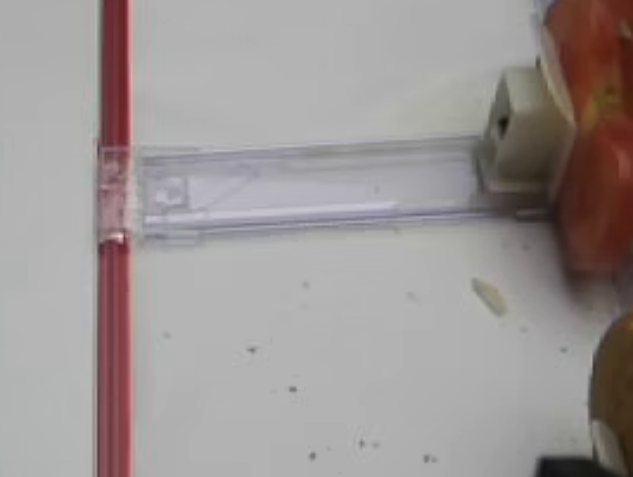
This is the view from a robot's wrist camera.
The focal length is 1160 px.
Q: Is pixel (86, 323) more in the foreground than pixel (228, 3)? Write 1 for yes and 0 for no.
A: 1
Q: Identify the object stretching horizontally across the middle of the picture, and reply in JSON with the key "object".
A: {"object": "clear plastic strip"}
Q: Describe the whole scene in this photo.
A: A clear plastic strip runs across a white surface, from a vertical red bar on the left to a beige block on the right. Red, rounded items that look like tomatoes sit at the upper right edge, with a brownish rounded item partly in view below them. Small dark specks and a pale sliver are scattered on the white surface.
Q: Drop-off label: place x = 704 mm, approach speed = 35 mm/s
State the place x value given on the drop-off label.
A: The place x value is 704 mm.
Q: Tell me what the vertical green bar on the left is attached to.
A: The vertical bar is red, not green, and a clear plastic strip is attached to it.
Q: Determine whether pixel (292, 224) is positioned at a distance of less than 80 centimetres from the camera. Write 1 for yes and 0 for no.
A: 1
Q: Of pixel (318, 84) and the point located at (619, 119), which sits deeper in the scene?
A: pixel (318, 84)
